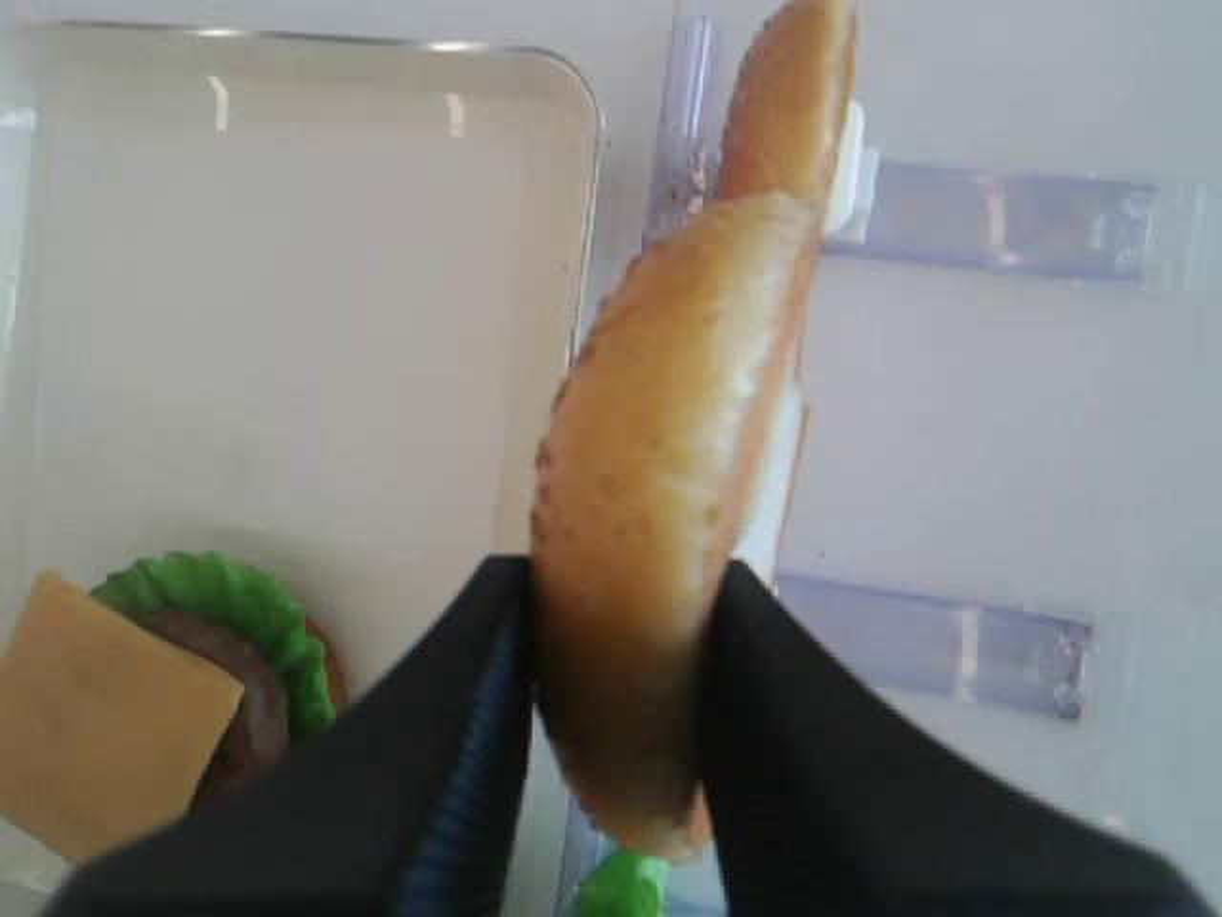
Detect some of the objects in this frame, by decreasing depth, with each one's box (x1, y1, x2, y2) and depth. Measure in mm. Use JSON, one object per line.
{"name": "beige tray", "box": [0, 27, 601, 692], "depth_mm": 360}
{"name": "green lettuce", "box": [92, 552, 336, 741], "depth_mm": 347}
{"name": "orange cheese slice", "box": [0, 573, 242, 860], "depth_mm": 323}
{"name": "brown meat patty", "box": [137, 608, 288, 808], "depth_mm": 322}

